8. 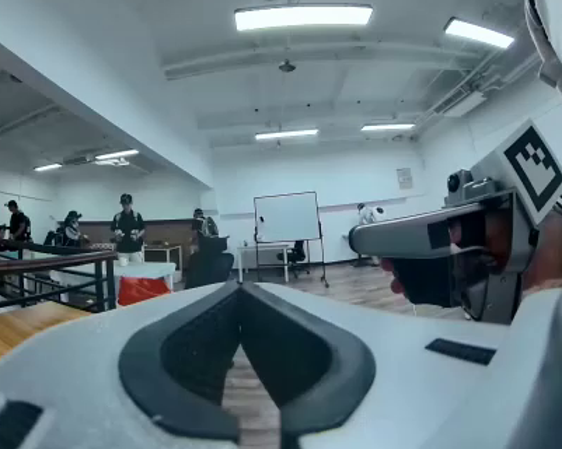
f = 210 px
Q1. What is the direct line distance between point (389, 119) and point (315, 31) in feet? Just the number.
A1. 10.2

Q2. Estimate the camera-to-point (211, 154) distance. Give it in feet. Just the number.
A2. 16.6

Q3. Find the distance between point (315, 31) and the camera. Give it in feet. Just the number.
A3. 7.1

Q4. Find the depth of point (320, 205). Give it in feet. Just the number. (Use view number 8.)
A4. 17.7

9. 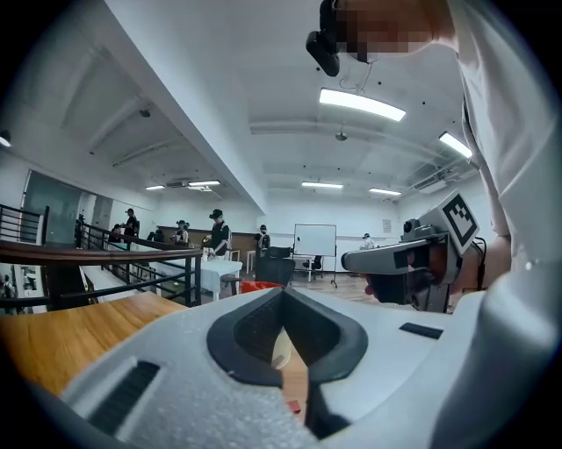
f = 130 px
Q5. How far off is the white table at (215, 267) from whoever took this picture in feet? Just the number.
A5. 5.4

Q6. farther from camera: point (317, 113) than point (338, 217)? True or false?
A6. False.

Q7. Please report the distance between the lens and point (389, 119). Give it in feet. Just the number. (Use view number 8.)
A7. 14.7

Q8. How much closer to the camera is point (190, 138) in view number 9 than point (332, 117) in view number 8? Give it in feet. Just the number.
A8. 10.1

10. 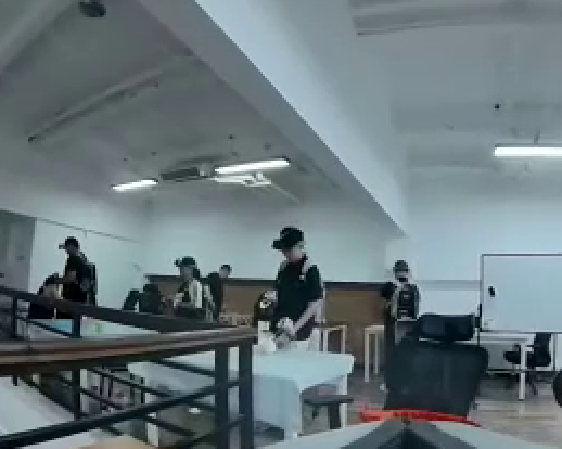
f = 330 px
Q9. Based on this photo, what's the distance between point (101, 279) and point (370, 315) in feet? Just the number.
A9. 16.7

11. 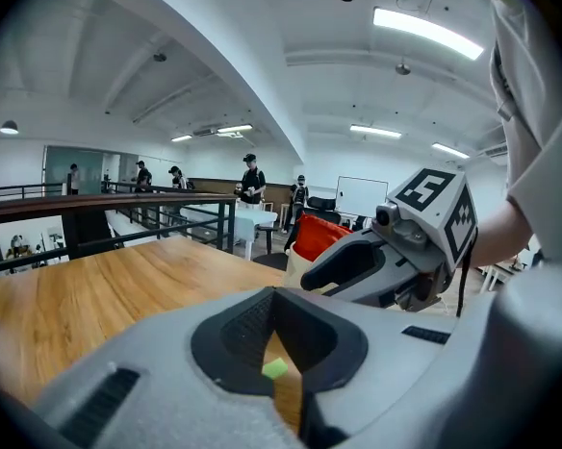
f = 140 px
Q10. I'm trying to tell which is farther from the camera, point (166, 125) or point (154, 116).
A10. point (166, 125)

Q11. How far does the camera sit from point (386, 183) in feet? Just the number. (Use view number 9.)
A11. 12.8

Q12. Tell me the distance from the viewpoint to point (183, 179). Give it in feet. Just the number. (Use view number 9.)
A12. 14.8

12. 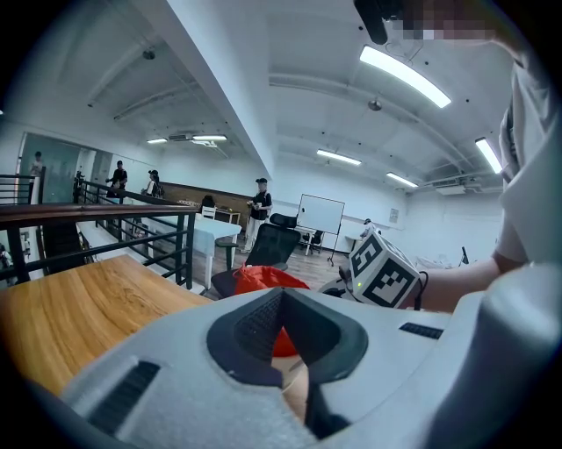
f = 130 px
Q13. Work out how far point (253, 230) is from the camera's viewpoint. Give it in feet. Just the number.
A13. 10.9

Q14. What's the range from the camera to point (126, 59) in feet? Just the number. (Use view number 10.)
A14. 11.7

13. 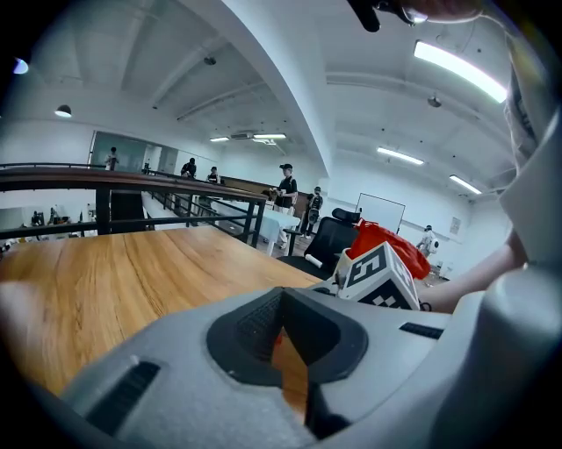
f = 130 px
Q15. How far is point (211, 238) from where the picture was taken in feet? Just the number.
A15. 2.0

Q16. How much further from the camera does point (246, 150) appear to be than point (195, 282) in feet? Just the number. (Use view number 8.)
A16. 10.9

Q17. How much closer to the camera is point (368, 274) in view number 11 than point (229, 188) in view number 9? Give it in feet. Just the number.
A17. 16.3

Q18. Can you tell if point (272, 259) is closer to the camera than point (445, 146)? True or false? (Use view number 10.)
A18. False.

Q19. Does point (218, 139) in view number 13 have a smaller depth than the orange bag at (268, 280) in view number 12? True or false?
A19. False.

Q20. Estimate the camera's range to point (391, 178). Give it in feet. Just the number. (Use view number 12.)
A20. 13.4

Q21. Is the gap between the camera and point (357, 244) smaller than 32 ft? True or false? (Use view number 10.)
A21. True.

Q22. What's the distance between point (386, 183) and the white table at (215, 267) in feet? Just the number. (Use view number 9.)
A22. 18.1

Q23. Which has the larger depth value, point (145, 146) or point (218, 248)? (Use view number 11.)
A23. point (145, 146)

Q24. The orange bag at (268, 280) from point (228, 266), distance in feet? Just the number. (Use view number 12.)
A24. 3.8

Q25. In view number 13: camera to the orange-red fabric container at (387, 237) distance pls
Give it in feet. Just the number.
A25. 0.7

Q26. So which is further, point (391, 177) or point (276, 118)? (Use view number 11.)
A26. point (391, 177)

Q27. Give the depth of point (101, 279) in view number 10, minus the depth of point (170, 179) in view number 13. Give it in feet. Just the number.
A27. 19.1

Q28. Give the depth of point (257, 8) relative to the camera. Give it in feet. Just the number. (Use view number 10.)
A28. 4.9

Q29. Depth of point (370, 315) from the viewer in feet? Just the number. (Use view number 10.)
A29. 15.7

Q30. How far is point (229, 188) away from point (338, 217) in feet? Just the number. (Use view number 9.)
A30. 14.8

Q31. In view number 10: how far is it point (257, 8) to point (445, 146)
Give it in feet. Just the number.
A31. 12.0

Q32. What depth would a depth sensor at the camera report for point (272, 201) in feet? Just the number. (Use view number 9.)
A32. 16.9

